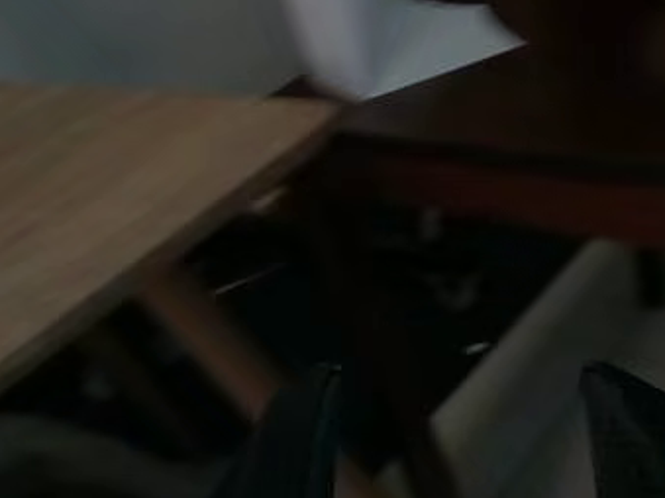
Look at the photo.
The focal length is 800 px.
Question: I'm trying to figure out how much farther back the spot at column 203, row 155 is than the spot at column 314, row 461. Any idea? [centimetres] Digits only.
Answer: 52.1

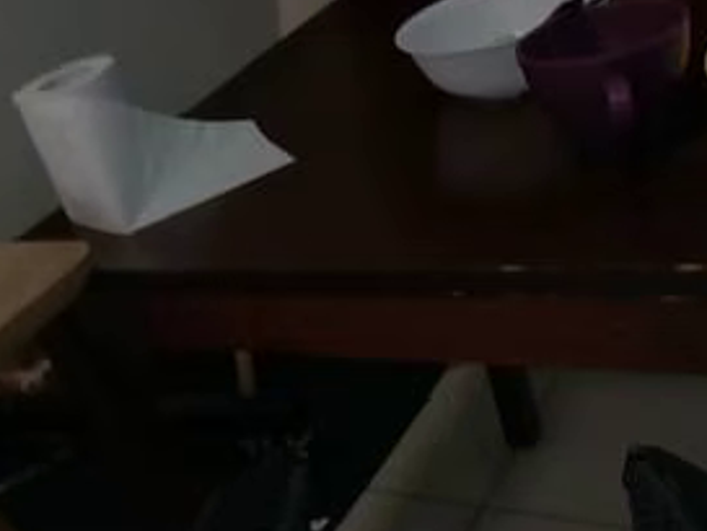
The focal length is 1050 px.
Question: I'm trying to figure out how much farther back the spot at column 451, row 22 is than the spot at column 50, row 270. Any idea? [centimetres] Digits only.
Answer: 12.7

